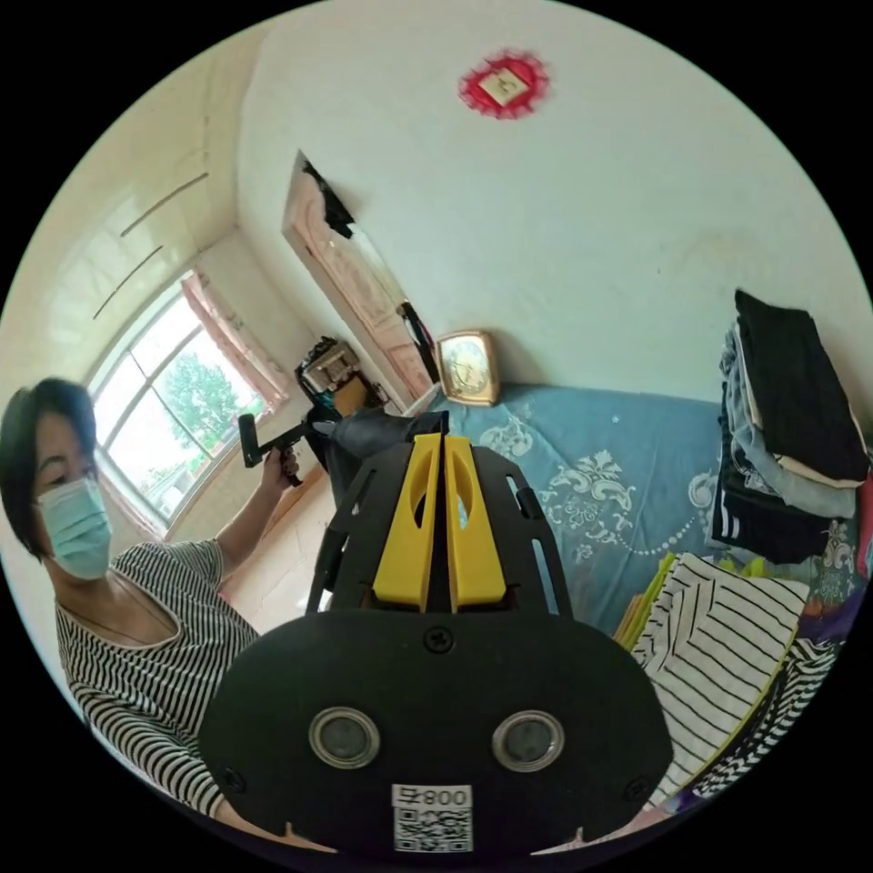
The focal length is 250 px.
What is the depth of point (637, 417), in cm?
76.0
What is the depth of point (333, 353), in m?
2.581
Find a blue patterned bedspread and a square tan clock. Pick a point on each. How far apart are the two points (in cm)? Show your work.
Blue patterned bedspread: at (623, 483), depth ≈ 64.7 cm
Square tan clock: at (465, 359), depth ≈ 138.2 cm
Gap across the image ≈ 71.9 cm
Depth gap = 138.2 - 64.7 = 73.5 cm
Straight-line distance = sqrt(gap across the image^2 + depth gap^2) = sqrt(71.9^2 + 73.5^2) = 102.8 cm
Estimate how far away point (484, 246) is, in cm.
86.0
